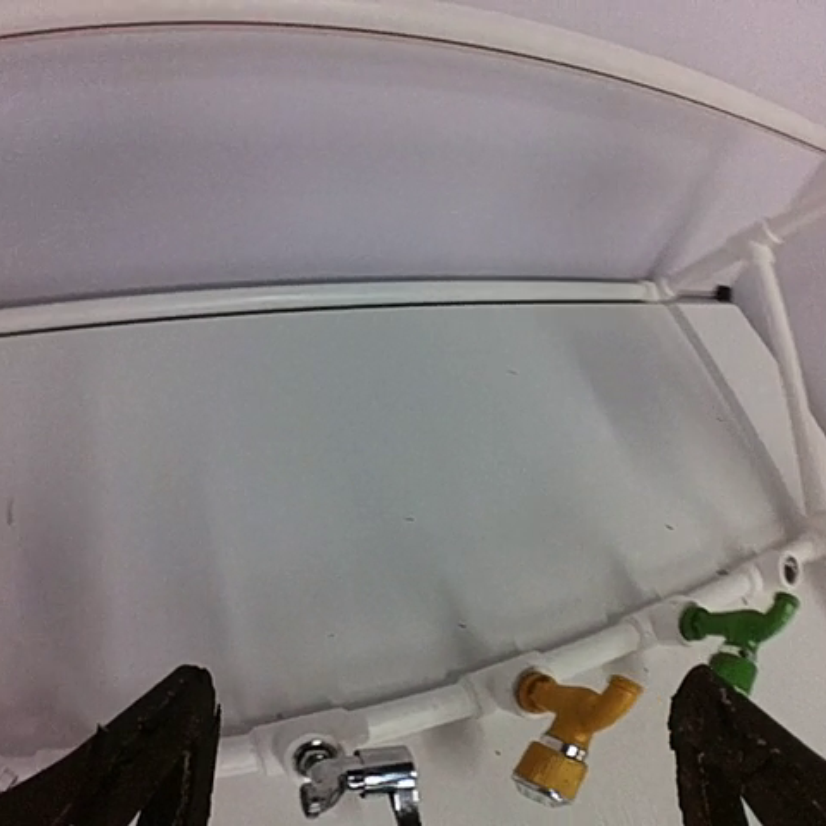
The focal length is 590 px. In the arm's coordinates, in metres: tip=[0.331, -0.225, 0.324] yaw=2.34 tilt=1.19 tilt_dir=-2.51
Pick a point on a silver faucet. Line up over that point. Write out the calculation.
Silver faucet: at (379, 773)
Going straight down, the gripper lands at: (311, 777)
Offset right in the image ≈ 0.036 m
Offset up in the image ≈ 0.006 m
Image right, in the arm's axes = (cos(yaw), sin(yaw)) = (cos(2.34), sin(2.34)) = (-0.696, 0.718)
Image up, in the arm's axes = (-sin(yaw), cos(yaw)) = (-0.718, -0.696)
Move = offset right × image right + offset up × image up = 0.036 × (-0.696, 0.718) + 0.006 × (-0.718, -0.696) = (-0.029, 0.022) m
Goal = tip + move = (0.331, -0.225) + (-0.029, 0.022) = (0.302, -0.203) m
Length of the move = √((-0.029)² + 0.022²) = 0.036 m
Lined up already (within 0.02 m)? 0.036 ≥ 0.02, so no
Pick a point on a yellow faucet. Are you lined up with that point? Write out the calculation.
Yellow faucet: at (551, 773)
Going straight down, the gripper lands at: (311, 777)
Offset right in the image ≈ 0.124 m
Offset up in the image ≈ 0.005 m
Image right, in the arm's axes = (cos(yaw), sin(yaw)) = (cos(2.34), sin(2.34)) = (-0.696, 0.718)
Image up, in the arm's axes = (-sin(yaw), cos(yaw)) = (-0.718, -0.696)
Move = offset right × image right + offset up × image up = 0.124 × (-0.696, 0.718) + 0.005 × (-0.718, -0.696) = (-0.090, 0.086) m
Goal = tip + move = (0.331, -0.225) + (-0.090, 0.086) = (0.241, -0.139) m
Length of the move = √((-0.090)² + 0.086²) = 0.124 m
Lined up (within 0.02 m)? 0.124 ≥ 0.02, so no
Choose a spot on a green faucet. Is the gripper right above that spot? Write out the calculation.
Green faucet: at (745, 628)
Going straight down, the gripper lands at: (311, 777)
Offset right in the image ≈ 0.275 m
Offset up in the image ≈ 0.090 m
Image right, in the arm's axes = (cos(yaw), sin(yaw)) = (cos(2.34), sin(2.34)) = (-0.696, 0.718)
Image up, in the arm's axes = (-sin(yaw), cos(yaw)) = (-0.718, -0.696)
Move = offset right × image right + offset up × image up = 0.275 × (-0.696, 0.718) + 0.090 × (-0.718, -0.696) = (-0.256, 0.135) m
Goal = tip + move = (0.331, -0.225) + (-0.256, 0.135) = (0.075, -0.090) m
Length of the move = √((-0.256)² + 0.135²) = 0.289 m
Lined up (within 0.02 m)? 0.289 ≥ 0.02, so no
